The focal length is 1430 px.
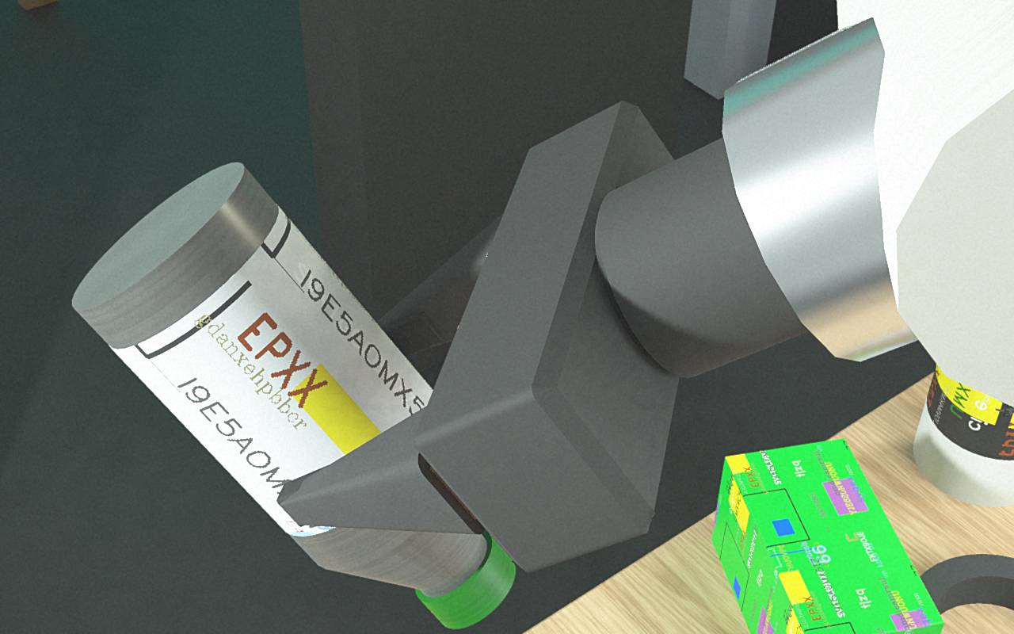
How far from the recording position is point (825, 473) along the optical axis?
757 millimetres

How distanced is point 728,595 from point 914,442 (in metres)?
0.169

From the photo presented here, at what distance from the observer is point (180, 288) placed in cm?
37.2

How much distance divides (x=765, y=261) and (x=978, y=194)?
0.188 feet

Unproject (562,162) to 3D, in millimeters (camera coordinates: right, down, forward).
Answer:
(16, -44, 406)

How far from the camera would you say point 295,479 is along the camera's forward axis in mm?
397

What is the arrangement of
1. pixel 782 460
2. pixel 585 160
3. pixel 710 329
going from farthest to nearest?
1. pixel 782 460
2. pixel 585 160
3. pixel 710 329

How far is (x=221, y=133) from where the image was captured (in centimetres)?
270.9

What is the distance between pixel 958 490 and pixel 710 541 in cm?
15.2

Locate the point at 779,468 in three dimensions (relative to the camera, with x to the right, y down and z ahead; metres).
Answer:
(0.145, 0.081, 0.759)

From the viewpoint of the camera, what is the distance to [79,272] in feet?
7.869

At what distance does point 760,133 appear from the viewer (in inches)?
12.56

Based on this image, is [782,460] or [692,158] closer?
[692,158]

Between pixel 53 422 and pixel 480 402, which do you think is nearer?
pixel 480 402

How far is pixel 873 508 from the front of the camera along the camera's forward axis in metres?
0.739

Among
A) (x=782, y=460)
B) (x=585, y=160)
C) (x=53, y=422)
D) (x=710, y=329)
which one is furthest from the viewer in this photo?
(x=53, y=422)

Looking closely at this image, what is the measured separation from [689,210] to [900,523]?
0.540 m

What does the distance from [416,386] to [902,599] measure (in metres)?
0.374

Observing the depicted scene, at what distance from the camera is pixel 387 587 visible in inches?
75.47

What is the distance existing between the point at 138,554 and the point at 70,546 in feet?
0.318

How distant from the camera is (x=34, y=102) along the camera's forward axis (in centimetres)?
277.9

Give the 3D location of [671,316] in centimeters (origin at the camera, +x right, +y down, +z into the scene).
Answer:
(4.0, 0.0, 34.3)
